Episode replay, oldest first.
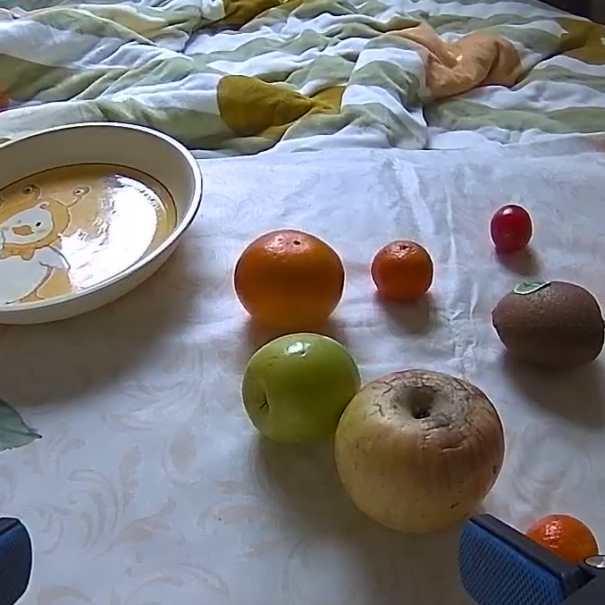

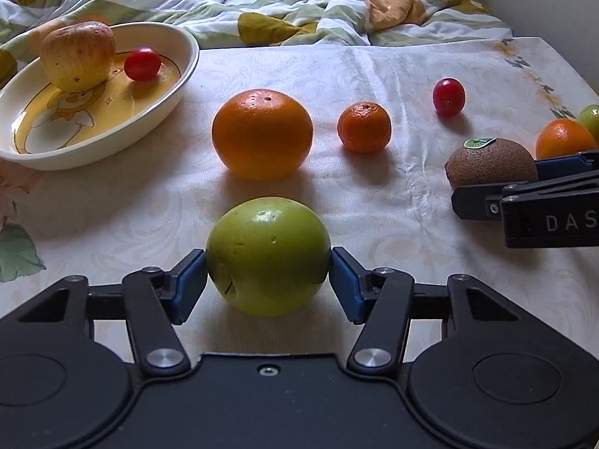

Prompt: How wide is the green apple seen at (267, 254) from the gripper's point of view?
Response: 48 mm.

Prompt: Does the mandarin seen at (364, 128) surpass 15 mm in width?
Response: Yes.

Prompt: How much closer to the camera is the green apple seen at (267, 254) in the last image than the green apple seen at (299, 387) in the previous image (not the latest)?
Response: 168 mm.

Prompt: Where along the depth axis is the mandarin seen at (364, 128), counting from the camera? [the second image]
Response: 212 mm.

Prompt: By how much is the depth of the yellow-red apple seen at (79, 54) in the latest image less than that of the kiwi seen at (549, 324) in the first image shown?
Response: 73 mm.

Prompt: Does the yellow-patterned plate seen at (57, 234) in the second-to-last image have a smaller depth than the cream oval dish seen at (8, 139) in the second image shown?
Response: No.

